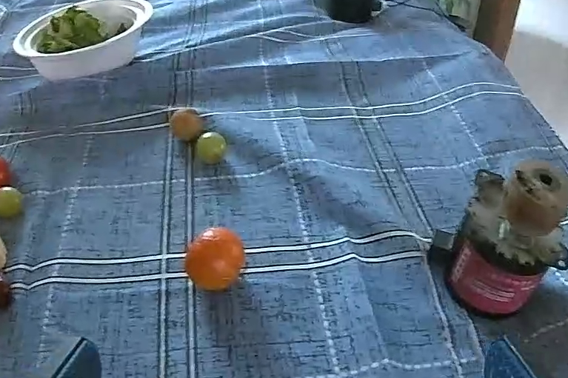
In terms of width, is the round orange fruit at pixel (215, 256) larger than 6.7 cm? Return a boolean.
false

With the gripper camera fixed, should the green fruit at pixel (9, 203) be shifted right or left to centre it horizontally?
right

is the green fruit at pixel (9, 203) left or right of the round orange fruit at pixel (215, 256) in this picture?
left

